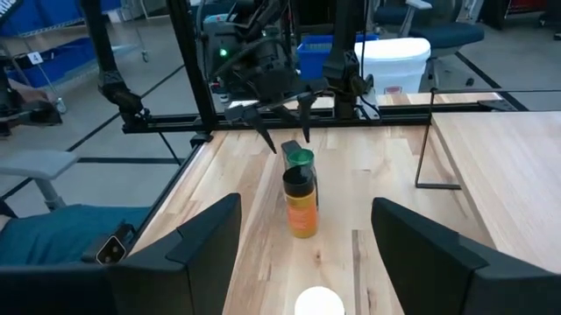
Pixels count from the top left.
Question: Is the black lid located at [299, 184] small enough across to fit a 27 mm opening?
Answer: No.

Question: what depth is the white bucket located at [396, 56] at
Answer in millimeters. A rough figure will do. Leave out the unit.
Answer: 1601

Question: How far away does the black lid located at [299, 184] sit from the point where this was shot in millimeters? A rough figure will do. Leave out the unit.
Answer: 392

